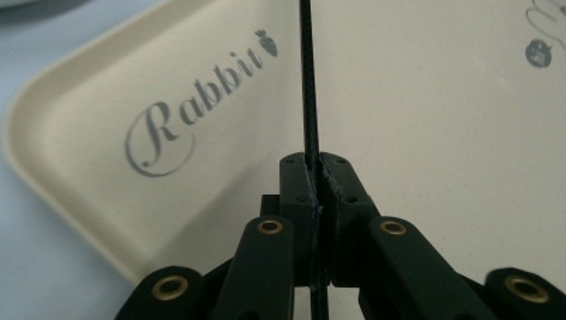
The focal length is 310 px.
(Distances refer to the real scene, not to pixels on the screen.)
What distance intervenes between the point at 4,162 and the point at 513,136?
256mm

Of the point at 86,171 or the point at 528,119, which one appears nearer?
the point at 86,171

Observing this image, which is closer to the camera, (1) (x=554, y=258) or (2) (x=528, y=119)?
(1) (x=554, y=258)

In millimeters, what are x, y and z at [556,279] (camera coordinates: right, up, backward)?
(131, -57, -145)

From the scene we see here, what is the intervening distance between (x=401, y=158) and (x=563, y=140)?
0.114m

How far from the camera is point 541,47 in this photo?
0.218 metres

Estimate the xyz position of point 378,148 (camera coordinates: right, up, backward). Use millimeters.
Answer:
(50, 6, -159)

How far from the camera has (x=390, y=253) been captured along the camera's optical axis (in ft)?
0.204

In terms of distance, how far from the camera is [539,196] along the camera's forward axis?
0.536ft

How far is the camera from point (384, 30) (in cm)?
19.7

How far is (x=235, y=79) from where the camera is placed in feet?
0.529

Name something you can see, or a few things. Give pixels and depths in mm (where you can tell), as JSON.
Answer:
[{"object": "chopstick", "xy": [306, 75]}, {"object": "tray", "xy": [424, 96], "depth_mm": 179}]

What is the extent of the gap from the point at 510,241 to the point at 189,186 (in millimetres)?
156

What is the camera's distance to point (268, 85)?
16.4cm

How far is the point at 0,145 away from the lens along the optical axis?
12.8 centimetres

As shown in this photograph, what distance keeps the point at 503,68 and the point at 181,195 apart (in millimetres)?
217

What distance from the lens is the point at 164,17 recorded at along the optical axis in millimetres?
163
